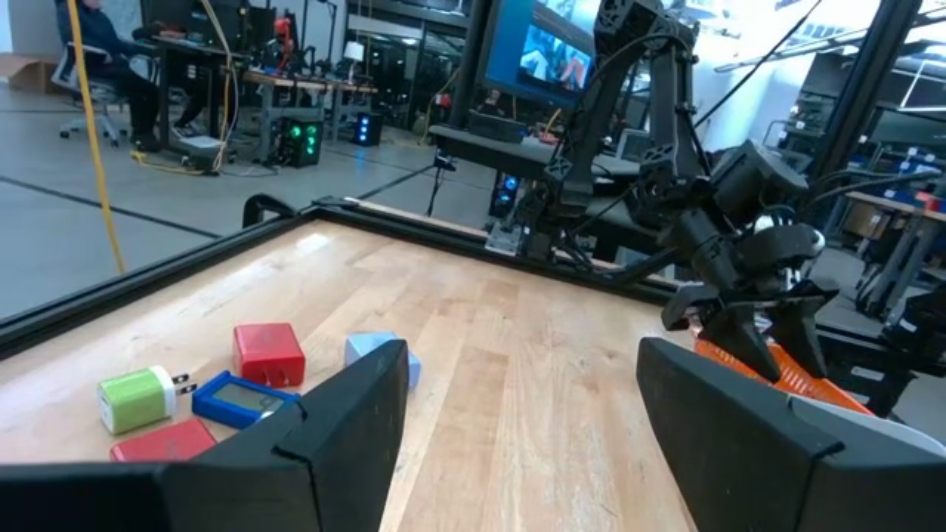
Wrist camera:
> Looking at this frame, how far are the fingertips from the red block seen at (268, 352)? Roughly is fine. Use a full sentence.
From the end effector fingertips to the red block seen at (268, 352) it is 31 cm.
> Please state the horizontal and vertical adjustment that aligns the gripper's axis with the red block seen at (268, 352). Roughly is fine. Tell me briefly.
It's 17 cm to the left and 13 cm down.
